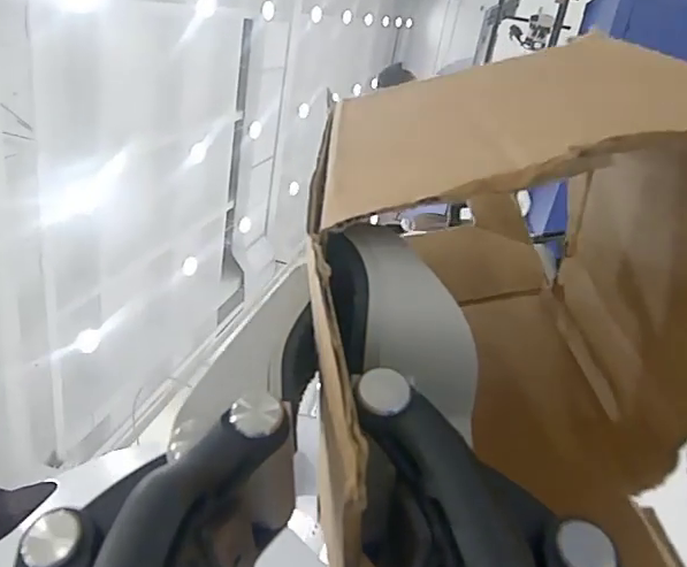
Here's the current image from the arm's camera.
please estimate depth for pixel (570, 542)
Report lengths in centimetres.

Maybe 7.4 centimetres.

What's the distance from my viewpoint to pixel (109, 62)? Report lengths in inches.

175.1 inches from the camera.

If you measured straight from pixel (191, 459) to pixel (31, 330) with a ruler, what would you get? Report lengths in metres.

Looks like 4.825 metres.

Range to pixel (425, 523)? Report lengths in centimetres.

8.1 centimetres, roughly.

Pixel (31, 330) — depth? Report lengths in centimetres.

Roughly 424.3 centimetres.

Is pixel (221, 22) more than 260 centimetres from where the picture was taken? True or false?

true

